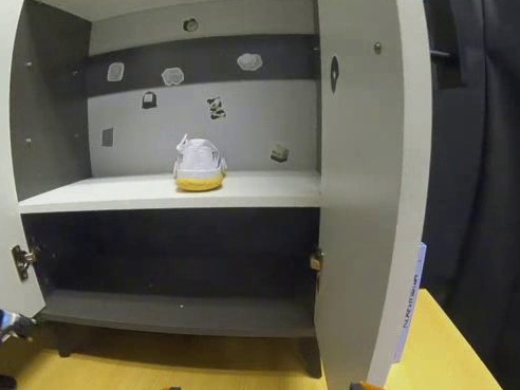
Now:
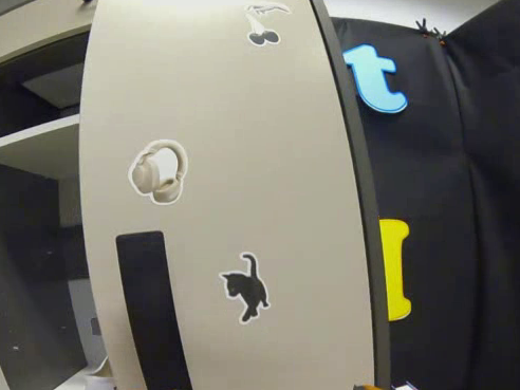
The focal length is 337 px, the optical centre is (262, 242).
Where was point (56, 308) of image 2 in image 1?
[72, 118]
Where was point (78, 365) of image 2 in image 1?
[83, 172]
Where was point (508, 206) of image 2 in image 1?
[517, 102]
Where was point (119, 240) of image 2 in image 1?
moved
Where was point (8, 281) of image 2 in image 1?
[36, 87]
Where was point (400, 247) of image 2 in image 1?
hidden
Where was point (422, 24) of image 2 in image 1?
out of view
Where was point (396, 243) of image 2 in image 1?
hidden
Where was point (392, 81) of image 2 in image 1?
out of view
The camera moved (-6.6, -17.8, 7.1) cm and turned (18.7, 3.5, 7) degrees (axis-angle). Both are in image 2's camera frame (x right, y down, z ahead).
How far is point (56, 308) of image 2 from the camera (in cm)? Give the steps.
Same point in image 1: (72, 118)
Lens distortion: too large to triangulate
Depth by eye ≈ 54.7 cm
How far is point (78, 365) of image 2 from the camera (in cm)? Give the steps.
Same point in image 1: (83, 172)
Lens distortion: too large to triangulate
Depth by eye ≈ 57.3 cm
